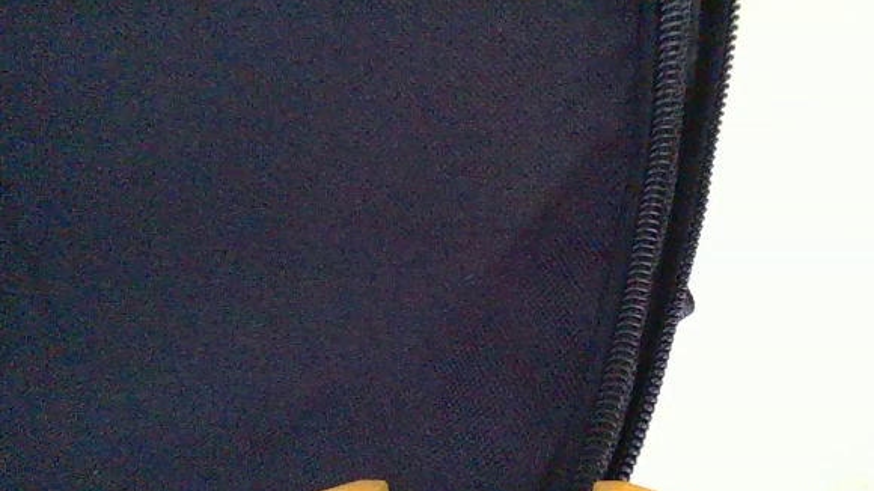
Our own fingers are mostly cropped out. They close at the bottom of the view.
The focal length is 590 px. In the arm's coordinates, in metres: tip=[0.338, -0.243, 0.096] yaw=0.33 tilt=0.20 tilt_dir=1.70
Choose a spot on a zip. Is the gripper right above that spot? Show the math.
Zip: pixel (641, 289)
Where the gripper would land: (482, 352)
Gap right in the picture ≈ 0.029 m
Gap up in the picture ≈ 0.023 m
Picture right, in the arm's axes = (cos(yaw), sin(yaw)) = (cos(0.33), sin(0.33)) = (0.946, 0.324)
Picture up, in the arm's axes = (-sin(yaw), cos(yaw)) = (-0.324, 0.946)
Move = gap right · picture right + gap up · picture up = 0.029 · (0.946, 0.324) + 0.023 · (-0.324, 0.946) = (0.020, 0.031) m
Target = tip + move = (0.338, -0.243) + (0.020, 0.031) = (0.358, -0.212) m
Distance to move = √(0.020² + 0.031²) = 0.037 m
Lined up (within 0.02 m)? 0.037 ≥ 0.02, so no
